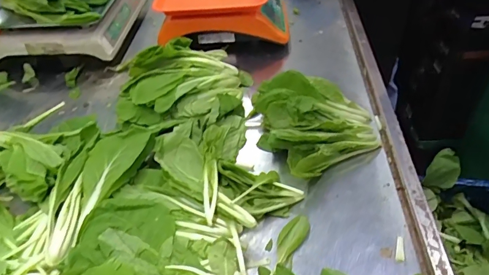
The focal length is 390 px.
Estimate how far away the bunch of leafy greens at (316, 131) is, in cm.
61.1
